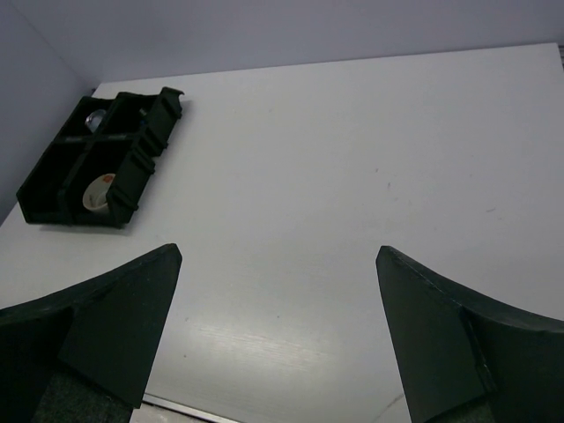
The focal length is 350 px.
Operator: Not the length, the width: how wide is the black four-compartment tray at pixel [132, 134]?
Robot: Approx. 344 mm.
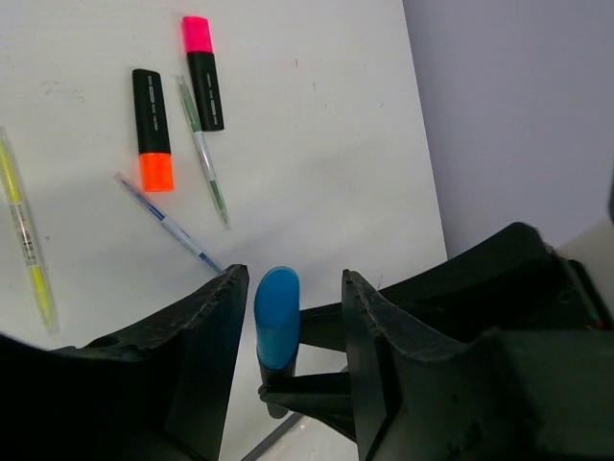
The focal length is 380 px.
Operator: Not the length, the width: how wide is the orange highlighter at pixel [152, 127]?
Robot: Approx. 24 mm.
